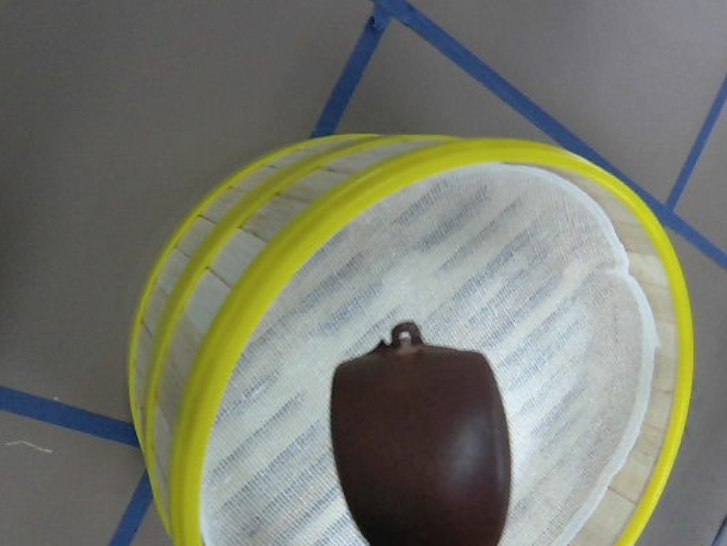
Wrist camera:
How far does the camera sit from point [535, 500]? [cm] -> 30.3 centimetres
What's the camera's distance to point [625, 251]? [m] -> 0.275 metres
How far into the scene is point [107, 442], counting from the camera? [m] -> 0.297 metres
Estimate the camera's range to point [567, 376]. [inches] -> 11.7 inches
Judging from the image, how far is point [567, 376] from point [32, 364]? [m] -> 0.236 metres
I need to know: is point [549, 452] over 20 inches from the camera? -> Nope
